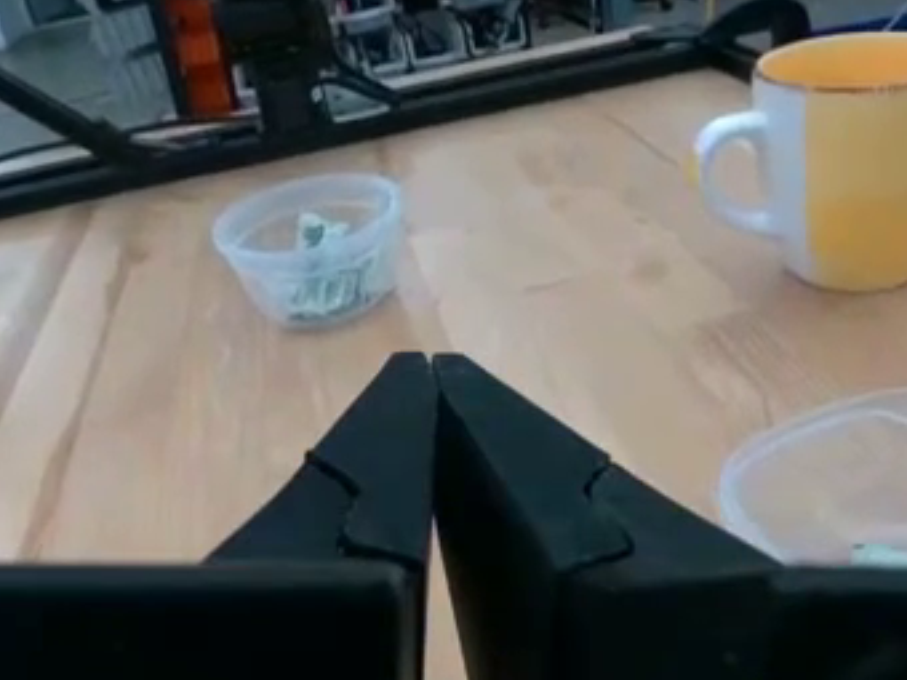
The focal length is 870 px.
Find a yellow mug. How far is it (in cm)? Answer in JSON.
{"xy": [854, 126], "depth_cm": 35.7}
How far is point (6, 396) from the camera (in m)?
0.471
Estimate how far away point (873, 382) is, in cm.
34.8
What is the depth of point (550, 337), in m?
0.421
